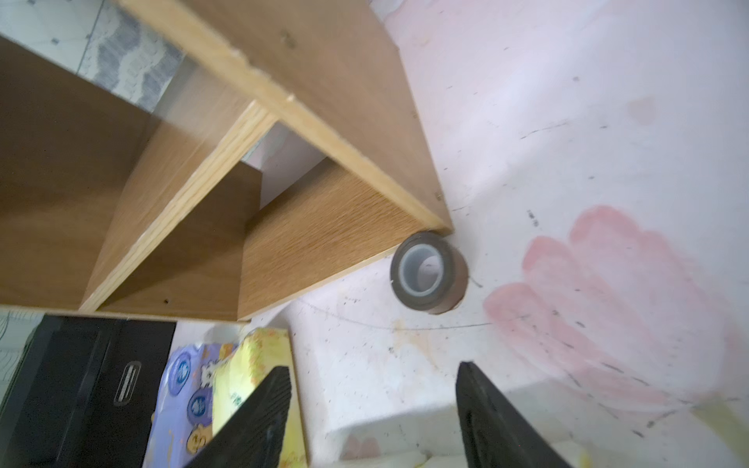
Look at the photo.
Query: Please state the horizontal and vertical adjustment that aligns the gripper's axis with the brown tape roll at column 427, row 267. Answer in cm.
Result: right: 4.7cm; down: 3.8cm
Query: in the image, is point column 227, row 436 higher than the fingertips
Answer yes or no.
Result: no
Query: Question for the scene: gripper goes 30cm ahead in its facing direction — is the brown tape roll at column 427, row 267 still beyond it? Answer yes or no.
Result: no
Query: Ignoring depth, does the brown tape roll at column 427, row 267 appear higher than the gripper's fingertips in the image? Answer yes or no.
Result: yes
